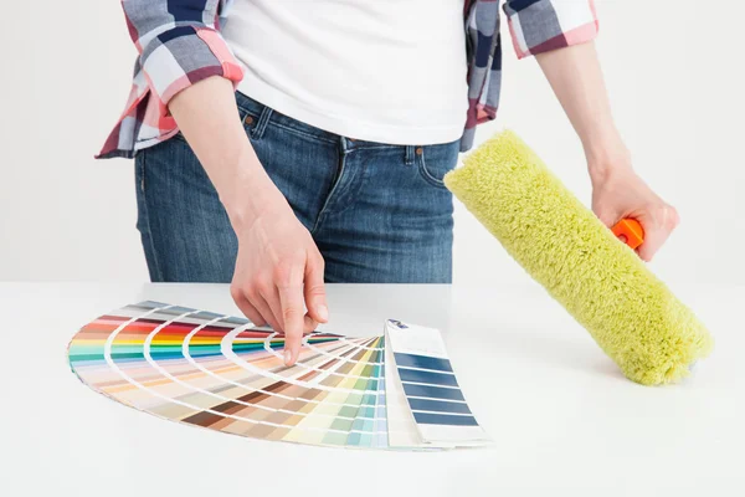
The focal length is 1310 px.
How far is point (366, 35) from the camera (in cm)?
151.5
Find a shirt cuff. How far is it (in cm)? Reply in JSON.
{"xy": [186, 61], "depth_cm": 133.2}
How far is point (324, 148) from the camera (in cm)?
151.5
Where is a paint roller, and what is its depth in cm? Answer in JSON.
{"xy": [581, 260], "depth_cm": 121.3}
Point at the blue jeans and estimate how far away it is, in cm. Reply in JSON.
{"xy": [322, 193], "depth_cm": 154.3}
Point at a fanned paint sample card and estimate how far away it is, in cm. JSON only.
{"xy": [270, 388], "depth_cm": 111.6}
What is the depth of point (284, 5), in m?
1.498
